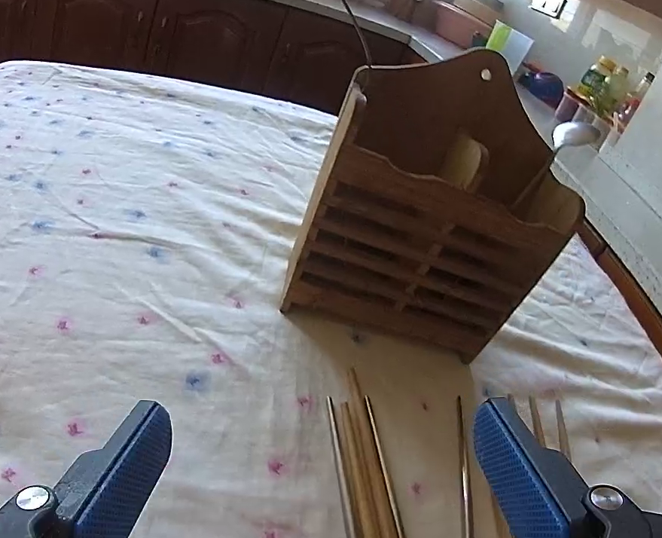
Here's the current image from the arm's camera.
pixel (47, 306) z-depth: 221 mm
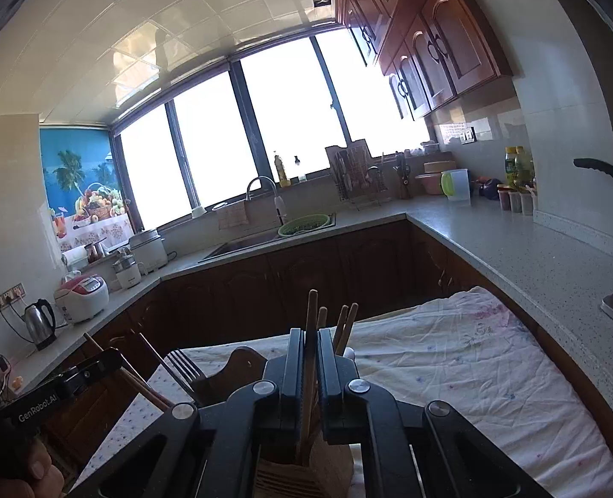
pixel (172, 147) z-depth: 1945 mm
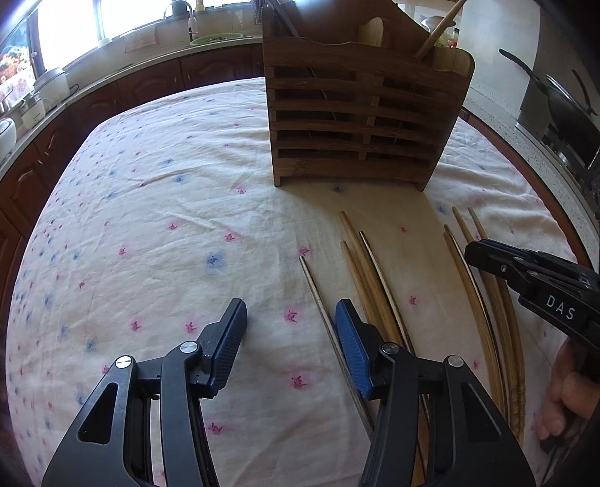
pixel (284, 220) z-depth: 162 mm
